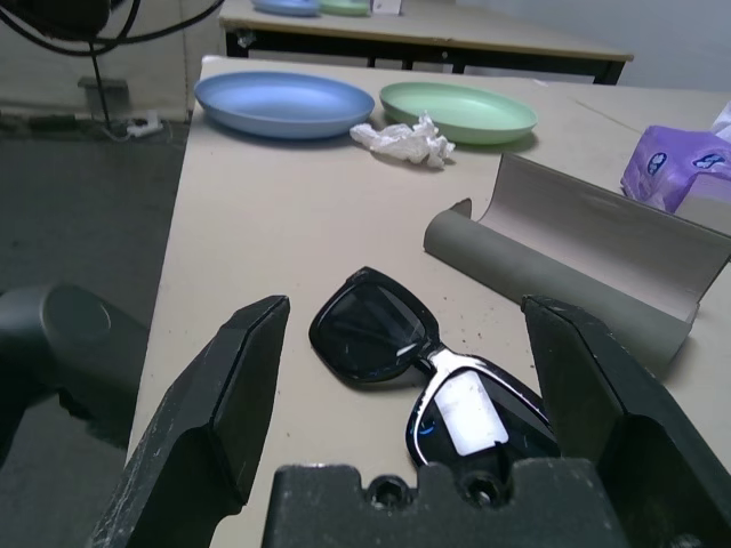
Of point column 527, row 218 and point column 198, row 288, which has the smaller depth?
point column 198, row 288
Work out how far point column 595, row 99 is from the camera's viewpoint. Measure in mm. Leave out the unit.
767
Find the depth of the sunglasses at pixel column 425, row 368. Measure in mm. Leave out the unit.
202
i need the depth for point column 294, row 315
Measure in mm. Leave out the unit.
227
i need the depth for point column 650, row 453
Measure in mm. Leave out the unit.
74
